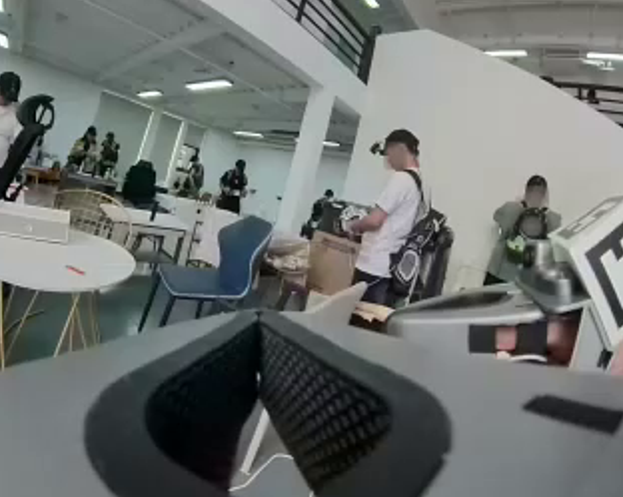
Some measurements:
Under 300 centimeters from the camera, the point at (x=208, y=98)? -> no
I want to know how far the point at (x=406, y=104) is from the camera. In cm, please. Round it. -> I'd say 364 centimeters.
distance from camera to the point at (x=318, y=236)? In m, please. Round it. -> Approximately 3.36 meters.
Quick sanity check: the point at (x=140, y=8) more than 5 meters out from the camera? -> no
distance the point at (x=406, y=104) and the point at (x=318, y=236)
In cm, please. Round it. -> I get 211 centimeters.
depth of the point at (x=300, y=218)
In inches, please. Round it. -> It's roughly 144 inches from the lens.
